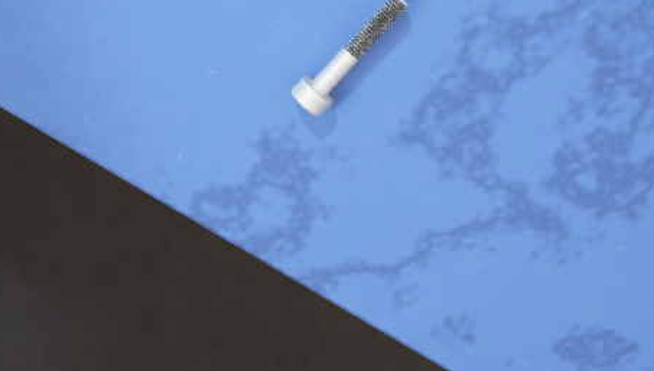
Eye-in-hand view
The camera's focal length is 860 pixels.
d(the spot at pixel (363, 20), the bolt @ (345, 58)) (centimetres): 1.3
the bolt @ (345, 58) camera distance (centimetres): 24.8
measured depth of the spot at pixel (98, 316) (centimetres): 63.9
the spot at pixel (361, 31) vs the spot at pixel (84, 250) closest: spot at pixel (361, 31)
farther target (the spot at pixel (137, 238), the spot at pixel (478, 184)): spot at pixel (137, 238)
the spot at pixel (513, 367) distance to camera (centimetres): 31.6
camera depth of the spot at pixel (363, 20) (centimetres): 25.2
